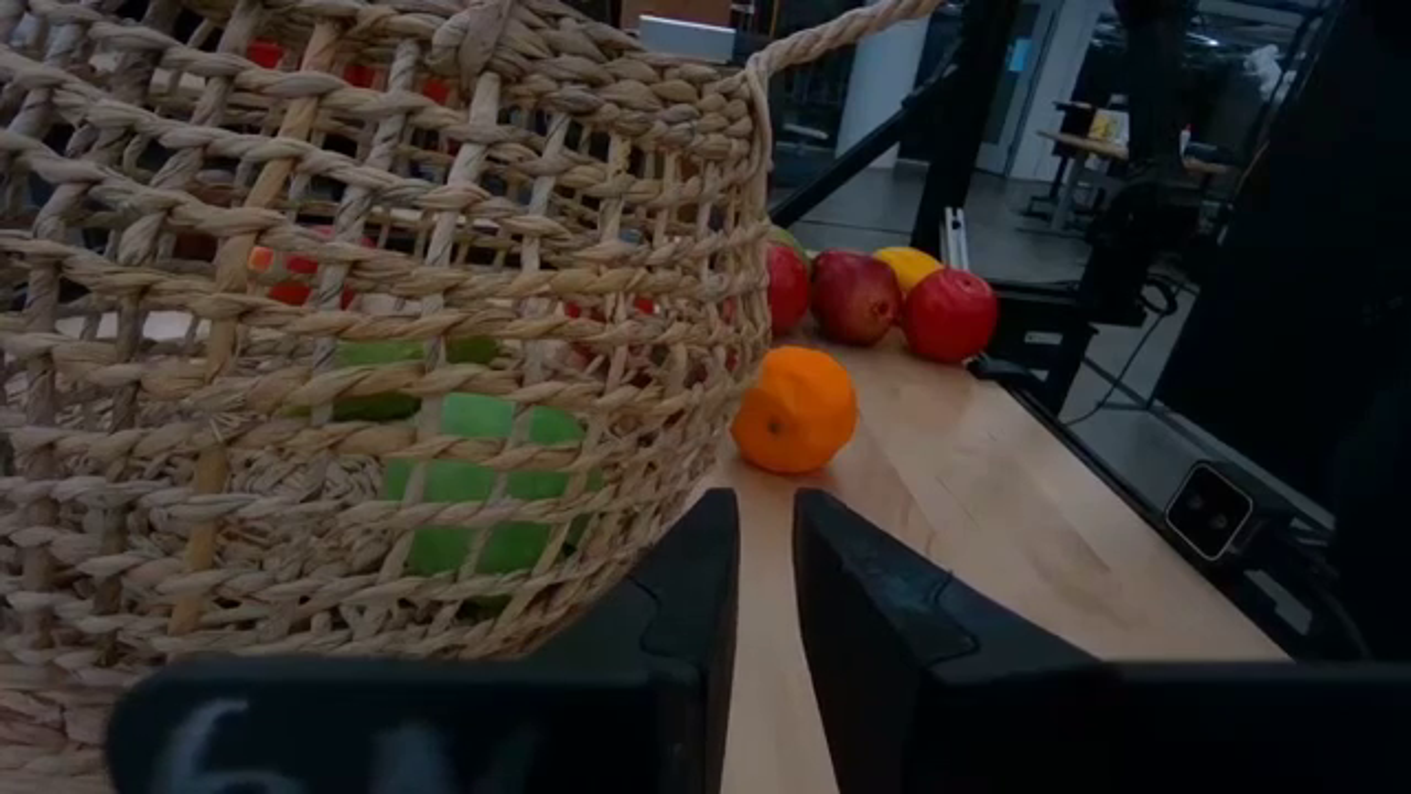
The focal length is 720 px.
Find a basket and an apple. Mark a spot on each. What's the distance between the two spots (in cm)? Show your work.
Basket: at (360, 190), depth ≈ 10.3 cm
Apple: at (854, 283), depth ≈ 62.5 cm
Difference across the image ≈ 19.2 cm
Depth difference = 62.5 − 10.3 = 52.2 cm
Straight-line distance = √(difference across the image² + depth difference²) = √(19.2² + 52.2²) = 55.6 cm
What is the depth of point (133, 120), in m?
0.097
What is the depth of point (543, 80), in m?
0.110
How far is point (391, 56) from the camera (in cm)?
10.3
